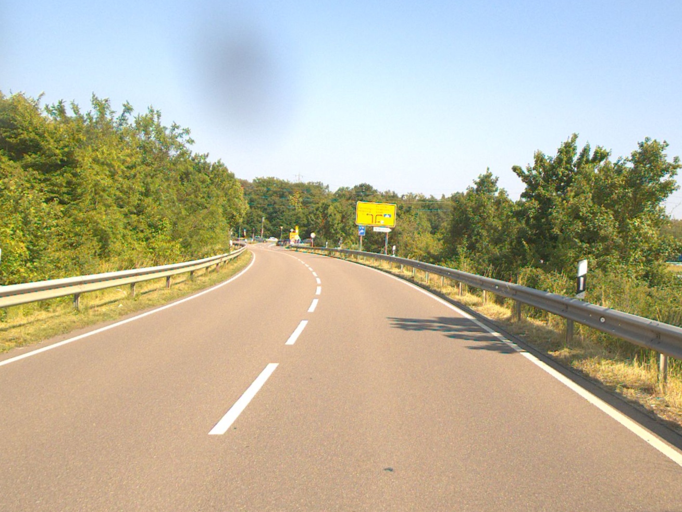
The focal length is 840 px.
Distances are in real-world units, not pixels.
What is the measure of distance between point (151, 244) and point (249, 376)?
25.5 m

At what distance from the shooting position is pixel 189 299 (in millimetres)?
21930

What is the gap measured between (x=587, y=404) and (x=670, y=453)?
1912mm

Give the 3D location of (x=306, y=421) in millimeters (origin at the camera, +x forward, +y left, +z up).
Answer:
(7246, 297, -1346)

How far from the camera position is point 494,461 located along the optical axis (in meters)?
5.89

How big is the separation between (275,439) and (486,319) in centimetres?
1065

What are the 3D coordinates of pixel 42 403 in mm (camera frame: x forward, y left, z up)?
(8002, 2763, -1304)

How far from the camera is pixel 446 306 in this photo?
19553 millimetres

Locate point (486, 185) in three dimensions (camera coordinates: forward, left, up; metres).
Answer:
(49.19, -8.57, 3.94)

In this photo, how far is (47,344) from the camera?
12.4 metres

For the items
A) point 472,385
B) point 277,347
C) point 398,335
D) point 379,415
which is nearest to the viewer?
point 379,415

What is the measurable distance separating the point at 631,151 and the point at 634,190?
108 centimetres

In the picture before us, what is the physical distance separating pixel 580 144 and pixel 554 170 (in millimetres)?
1996

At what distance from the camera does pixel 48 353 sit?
11.5 meters

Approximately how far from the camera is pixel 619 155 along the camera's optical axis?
24.7m

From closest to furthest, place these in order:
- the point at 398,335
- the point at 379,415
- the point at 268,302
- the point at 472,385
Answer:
the point at 379,415 < the point at 472,385 < the point at 398,335 < the point at 268,302

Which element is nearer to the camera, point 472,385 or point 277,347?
point 472,385

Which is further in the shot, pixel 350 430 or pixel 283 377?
pixel 283 377

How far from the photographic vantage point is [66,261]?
73.4ft

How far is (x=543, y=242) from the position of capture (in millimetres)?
29712

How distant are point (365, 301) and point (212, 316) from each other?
534cm

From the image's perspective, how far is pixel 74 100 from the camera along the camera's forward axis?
1493 inches

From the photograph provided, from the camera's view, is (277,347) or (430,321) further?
(430,321)
